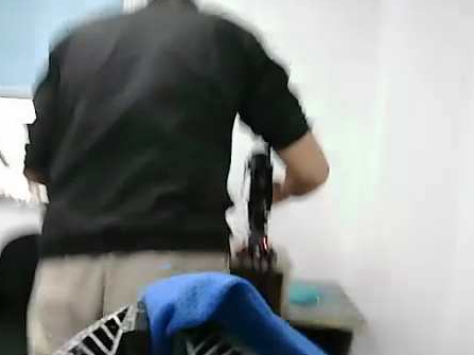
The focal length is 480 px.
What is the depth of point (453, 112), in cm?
160.0
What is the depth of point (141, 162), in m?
0.75
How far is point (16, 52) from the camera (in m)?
2.04
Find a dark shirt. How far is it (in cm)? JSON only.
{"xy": [141, 94], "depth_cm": 74.3}
